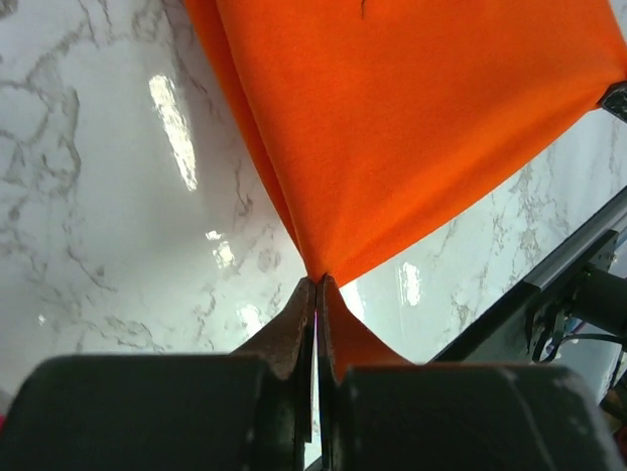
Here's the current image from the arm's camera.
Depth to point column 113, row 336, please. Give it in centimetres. It's about 15.6 centimetres away.
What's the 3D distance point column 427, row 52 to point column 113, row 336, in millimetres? ~167 millimetres
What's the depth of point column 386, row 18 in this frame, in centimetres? Somewhere near 14.7 centimetres.
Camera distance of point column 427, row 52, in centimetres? It's about 15.5 centimetres away.
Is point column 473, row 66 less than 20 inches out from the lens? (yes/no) Yes
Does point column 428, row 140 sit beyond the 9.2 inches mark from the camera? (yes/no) No
